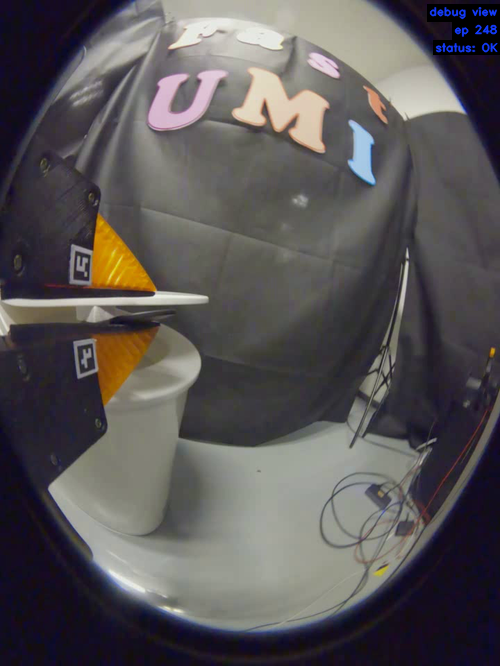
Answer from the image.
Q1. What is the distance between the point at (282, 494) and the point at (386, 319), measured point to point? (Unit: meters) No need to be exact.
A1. The point at (386, 319) lies at a distance from the point at (282, 494) of about 0.92 m.

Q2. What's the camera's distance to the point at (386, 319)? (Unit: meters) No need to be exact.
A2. The camera's distance to the point at (386, 319) comes out to 0.93 m.

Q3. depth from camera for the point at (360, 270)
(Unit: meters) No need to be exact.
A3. Seen from the camera, the point at (360, 270) lies at a depth of 0.77 m.

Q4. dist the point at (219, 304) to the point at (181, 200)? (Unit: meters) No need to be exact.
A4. The actual distance between the point at (219, 304) and the point at (181, 200) is close to 0.36 m.

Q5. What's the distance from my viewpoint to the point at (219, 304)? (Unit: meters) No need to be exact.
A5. The depth of the point at (219, 304) is 0.71 m.

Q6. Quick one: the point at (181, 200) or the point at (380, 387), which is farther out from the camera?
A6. Of the point at (380, 387) and the point at (181, 200), the camera is farther from the point at (380, 387).

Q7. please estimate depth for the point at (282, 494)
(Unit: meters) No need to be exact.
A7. In this image, the depth of the point at (282, 494) is roughly 0.59 m.

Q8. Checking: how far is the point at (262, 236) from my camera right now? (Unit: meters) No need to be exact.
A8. In this image, the depth of the point at (262, 236) is roughly 0.67 m.

